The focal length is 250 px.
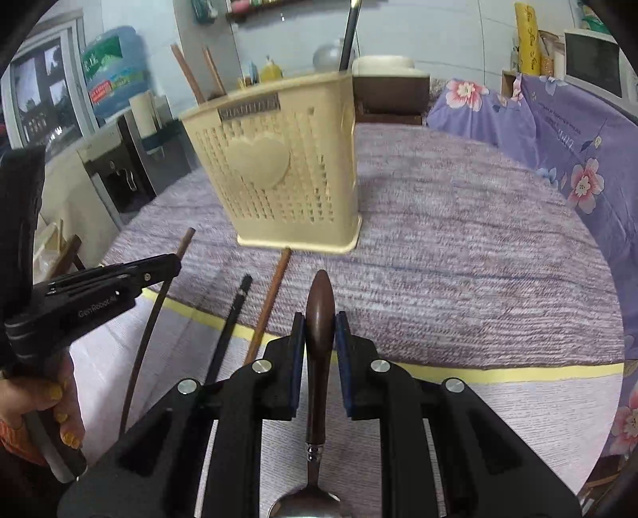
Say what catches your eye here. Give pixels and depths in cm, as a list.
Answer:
- spoon (319,315): 12.2 cm

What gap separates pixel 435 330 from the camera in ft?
0.523

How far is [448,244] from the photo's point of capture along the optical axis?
215mm

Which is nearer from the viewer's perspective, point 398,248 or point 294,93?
point 294,93

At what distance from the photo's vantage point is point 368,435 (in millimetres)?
117

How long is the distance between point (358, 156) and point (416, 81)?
39.6cm

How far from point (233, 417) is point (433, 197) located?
298mm

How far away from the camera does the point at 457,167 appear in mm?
320

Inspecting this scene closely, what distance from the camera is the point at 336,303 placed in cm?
19.3

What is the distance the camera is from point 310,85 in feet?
0.408

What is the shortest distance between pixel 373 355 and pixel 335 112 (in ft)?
0.468

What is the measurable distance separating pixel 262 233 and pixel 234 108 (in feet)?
0.430

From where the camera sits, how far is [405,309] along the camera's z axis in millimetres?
177

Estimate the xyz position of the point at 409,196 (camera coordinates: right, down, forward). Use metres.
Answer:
(0.110, -0.074, 0.281)

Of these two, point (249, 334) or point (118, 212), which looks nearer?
point (249, 334)

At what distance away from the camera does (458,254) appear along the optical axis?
0.205 metres

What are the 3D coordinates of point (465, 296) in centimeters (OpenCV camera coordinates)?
(11.9, 3.2, 17.2)

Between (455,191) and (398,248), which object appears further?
(455,191)
